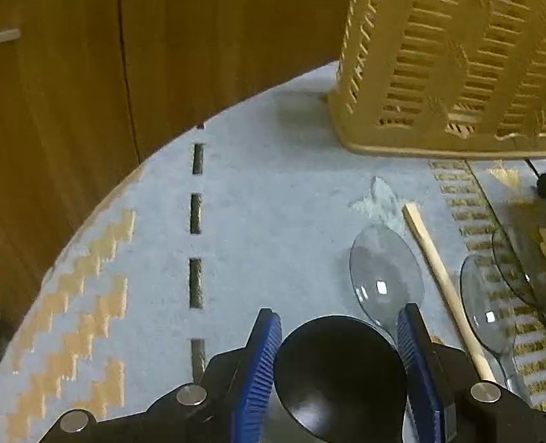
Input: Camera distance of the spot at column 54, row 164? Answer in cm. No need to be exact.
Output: 44cm, roughly.
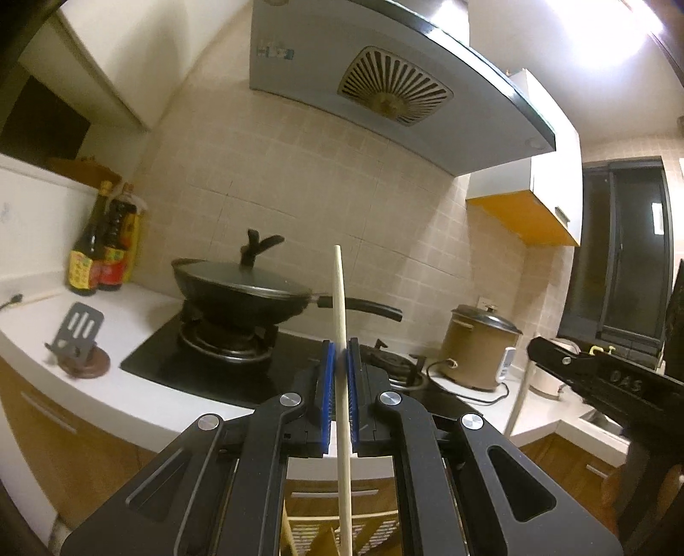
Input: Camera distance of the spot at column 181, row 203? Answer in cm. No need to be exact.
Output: 70cm, roughly.
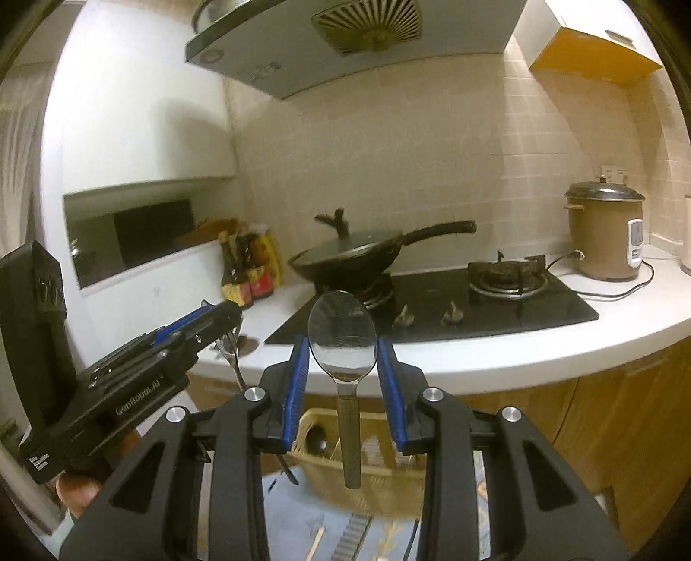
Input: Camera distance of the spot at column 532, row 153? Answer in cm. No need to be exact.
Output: 67cm, roughly.
